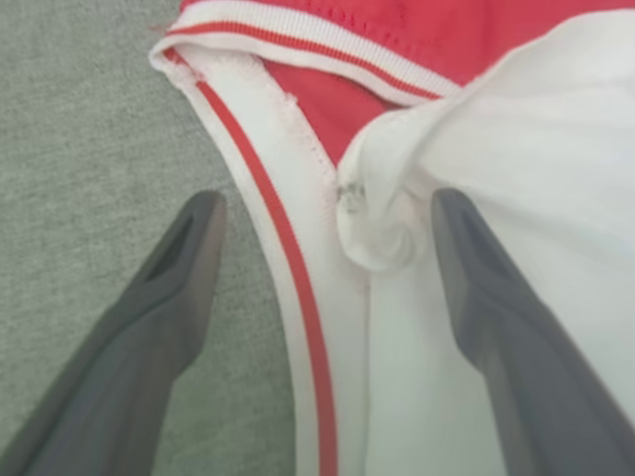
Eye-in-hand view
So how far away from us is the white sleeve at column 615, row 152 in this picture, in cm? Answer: 12.0 centimeters
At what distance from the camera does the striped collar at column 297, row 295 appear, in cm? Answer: 12.6 centimeters
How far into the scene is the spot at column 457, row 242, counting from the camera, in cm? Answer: 8.8 centimeters
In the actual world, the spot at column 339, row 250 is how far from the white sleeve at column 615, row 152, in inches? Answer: 2.7 inches
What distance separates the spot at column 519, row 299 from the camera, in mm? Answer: 78 millimeters
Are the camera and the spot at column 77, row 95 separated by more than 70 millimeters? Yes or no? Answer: yes
